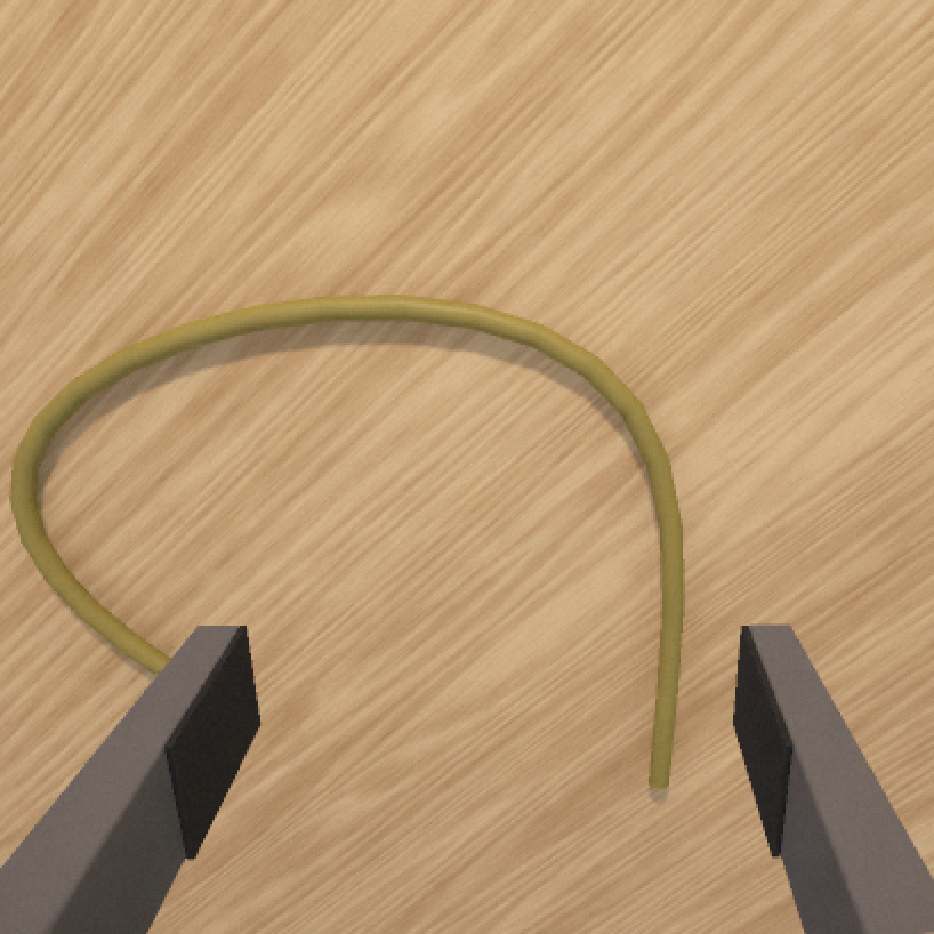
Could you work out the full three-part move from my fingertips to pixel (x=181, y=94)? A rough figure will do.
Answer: 7 centimeters to the left; 7 centimeters up; 11 centimeters forward
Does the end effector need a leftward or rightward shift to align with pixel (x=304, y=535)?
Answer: left
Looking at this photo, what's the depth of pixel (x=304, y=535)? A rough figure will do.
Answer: about 22 centimeters
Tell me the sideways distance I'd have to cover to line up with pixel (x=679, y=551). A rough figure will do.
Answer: 4 centimeters to the right
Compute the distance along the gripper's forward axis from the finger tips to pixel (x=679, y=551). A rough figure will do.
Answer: about 10 centimeters
